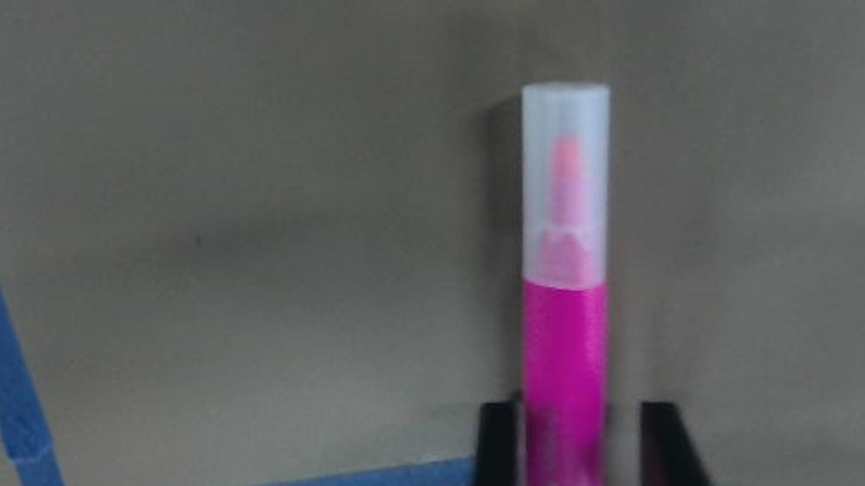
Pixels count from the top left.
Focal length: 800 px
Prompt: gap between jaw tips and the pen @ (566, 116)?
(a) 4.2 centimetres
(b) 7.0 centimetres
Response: (b)

